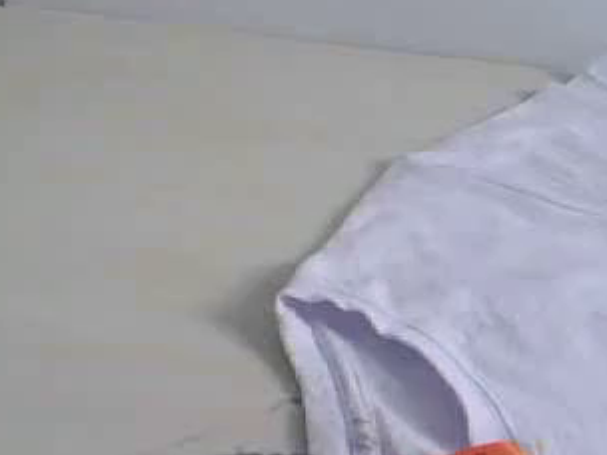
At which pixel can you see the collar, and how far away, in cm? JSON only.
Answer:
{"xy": [368, 356], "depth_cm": 40.2}

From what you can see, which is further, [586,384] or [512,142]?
[512,142]

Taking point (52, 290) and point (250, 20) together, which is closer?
point (52, 290)

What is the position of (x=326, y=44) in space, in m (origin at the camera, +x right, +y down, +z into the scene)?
(0.015, -0.125, 0.679)

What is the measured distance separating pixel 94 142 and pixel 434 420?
25.7 centimetres

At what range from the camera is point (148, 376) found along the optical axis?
38.3cm

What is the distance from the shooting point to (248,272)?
0.449m

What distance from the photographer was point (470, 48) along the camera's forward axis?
68.5 cm

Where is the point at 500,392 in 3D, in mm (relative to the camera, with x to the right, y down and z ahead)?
(78, 66, 394)

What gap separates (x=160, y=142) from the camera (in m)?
0.541

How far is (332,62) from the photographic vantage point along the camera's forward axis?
65.5 cm

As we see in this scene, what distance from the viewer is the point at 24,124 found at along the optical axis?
54.2 cm

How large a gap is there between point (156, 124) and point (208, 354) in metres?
0.200

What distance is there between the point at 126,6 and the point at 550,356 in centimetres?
40.1

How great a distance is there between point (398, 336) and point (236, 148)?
0.185m

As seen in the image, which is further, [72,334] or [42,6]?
[42,6]

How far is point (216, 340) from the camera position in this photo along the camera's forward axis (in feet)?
1.331

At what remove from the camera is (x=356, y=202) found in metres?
0.511
